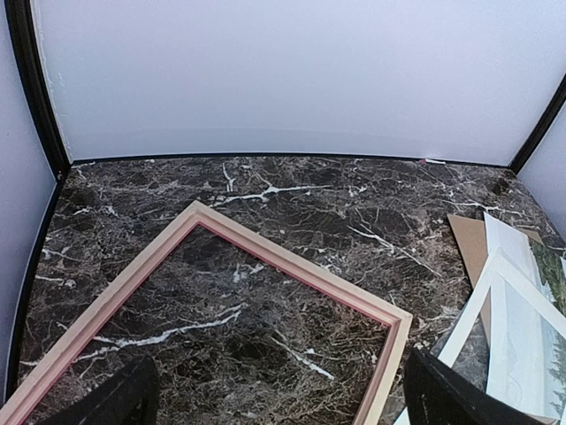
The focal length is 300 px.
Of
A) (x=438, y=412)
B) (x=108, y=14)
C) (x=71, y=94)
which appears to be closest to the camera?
(x=438, y=412)

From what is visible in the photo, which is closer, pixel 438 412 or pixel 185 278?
pixel 438 412

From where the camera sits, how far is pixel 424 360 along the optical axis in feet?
0.262

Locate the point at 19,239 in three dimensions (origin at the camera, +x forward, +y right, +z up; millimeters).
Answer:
(344, -385, -39)

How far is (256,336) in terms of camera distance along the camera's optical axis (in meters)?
0.322

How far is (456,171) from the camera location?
62.6 centimetres

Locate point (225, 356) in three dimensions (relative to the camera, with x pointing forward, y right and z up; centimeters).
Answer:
(30.2, -5.4, -15.4)

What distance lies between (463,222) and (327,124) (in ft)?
1.053

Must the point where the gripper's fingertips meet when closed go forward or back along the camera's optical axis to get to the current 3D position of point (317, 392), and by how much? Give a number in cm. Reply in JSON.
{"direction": "forward", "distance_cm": 19.4}

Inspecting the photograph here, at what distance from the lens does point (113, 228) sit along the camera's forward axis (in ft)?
1.269

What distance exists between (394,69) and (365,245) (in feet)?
1.047

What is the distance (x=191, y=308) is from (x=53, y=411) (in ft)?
0.683

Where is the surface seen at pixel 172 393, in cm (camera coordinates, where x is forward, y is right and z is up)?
(26.3, -10.6, -18.5)

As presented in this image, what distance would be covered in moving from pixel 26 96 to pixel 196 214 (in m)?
0.352

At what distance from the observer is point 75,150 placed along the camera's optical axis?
471 mm

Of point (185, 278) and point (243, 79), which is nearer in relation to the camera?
point (185, 278)

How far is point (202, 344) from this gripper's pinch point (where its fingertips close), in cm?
24.6

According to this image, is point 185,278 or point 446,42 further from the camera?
point 446,42

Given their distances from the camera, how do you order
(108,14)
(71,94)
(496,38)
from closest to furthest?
1. (108,14)
2. (71,94)
3. (496,38)

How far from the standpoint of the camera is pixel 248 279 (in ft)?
1.218

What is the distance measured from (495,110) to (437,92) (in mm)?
220

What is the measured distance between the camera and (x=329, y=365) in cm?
30.9

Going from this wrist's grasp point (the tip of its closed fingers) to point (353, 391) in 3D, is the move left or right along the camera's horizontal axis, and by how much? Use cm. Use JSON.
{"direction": "right", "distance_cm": 8.4}

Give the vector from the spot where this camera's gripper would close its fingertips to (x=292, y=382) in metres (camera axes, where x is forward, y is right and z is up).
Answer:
(0.199, 0.016, -0.127)

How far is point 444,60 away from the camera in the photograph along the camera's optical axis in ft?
1.540

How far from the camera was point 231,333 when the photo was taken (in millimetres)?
320

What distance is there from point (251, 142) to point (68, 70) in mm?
346
